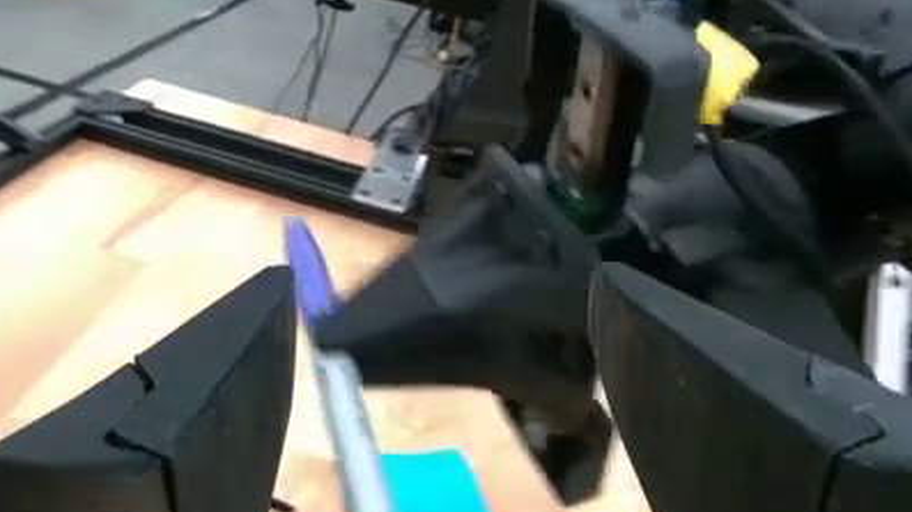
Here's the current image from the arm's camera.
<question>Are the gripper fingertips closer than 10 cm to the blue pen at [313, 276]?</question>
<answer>no</answer>
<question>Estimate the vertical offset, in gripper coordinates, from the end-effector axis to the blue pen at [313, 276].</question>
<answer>6.1 cm down</answer>
